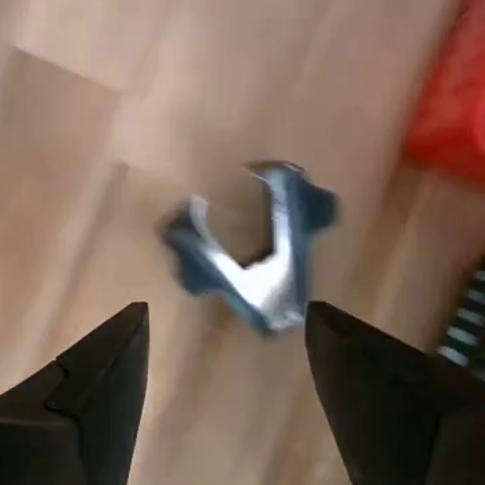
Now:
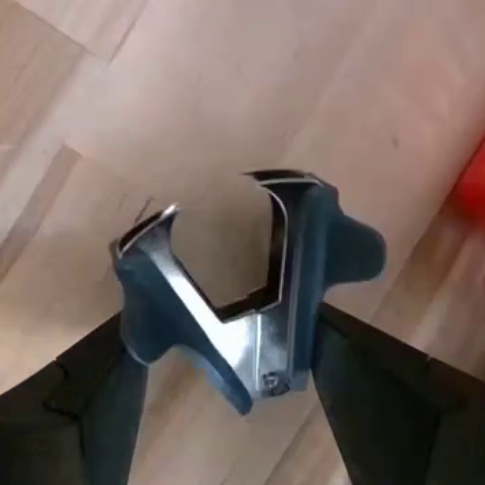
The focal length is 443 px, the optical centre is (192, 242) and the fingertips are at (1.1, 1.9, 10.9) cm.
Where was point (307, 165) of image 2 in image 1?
[291, 146]
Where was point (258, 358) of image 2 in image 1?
[272, 294]
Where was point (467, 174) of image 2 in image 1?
[411, 129]
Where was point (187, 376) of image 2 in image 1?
[227, 311]
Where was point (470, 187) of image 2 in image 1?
[412, 138]
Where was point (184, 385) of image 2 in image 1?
[226, 318]
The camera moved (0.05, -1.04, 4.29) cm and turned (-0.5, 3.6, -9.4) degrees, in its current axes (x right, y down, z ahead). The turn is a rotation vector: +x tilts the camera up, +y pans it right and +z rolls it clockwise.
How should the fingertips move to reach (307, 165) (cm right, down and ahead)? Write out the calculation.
Same point in image 1: (291, 146)
Lens distortion: small
Without the rotation = (291, 146) rotated by (0.5, -3.6, 9.4) degrees = (277, 158)
Parallax in x = 277 - 307 = -30 px
Pixels from centre = 277 - 192 = 85 px
Depth = (focal length * move right - pixels from centre * move ahead) / parallax = (443 * 0.05 - 85 * 4.29) / (-30) = (22.15 - 364.65) / (-30) = -342.5 / (-30) = 11.4 cm
Right of the camera = (x - centre x) * depth / focal length = (307 - 192) * 11.4 / 443 = 3.0 cm
Down from the camera = (y - centre y) * depth / focal length = (165 - 242) * 11.4 / 443 = -2.0 cm
Offset = (right, down, depth) - fingertips = (3.0, -2.0, 11.4) - (1.1, 1.9, 10.9) = (1.9, -3.9, 0.5) cm
Between the fingers? no
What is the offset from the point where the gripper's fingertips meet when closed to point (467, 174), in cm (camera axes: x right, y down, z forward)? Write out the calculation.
Same point in image 1: (411, 129)
Lens distortion: small
Without the rotation = (411, 129) rotated by (0.5, -3.6, 9.4) degrees = (393, 162)
Parallax in x = 393 - 467 = -74 px
Pixels from centre = 393 - 192 = 201 px
Depth = (focal length * move right - pixels from centre * move ahead) / parallax = (443 * 0.05 - 201 * 4.29) / (-74) = (22.15 - 862.29) / (-74) = -840.14 / (-74) = 11.4 cm
Right of the camera = (x - centre x) * depth / focal length = (467 - 192) * 11.4 / 443 = 7.1 cm
Down from the camera = (y - centre y) * depth / focal length = (174 - 242) * 11.4 / 443 = -1.7 cm
Offset = (right, down, depth) - fingertips = (7.1, -1.7, 11.4) - (1.1, 1.9, 10.9) = (6.0, -3.6, 0.5) cm
Between the fingers? no
